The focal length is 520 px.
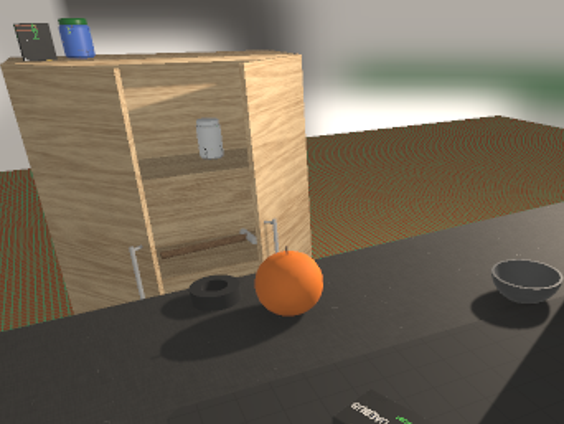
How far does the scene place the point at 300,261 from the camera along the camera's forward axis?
0.579 m

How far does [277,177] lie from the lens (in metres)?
1.512

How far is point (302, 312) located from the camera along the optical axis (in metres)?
0.587

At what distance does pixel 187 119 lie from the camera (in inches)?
72.25

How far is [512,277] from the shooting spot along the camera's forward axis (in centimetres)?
62.4

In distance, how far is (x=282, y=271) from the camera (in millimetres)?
568

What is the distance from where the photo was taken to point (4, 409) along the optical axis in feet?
1.590
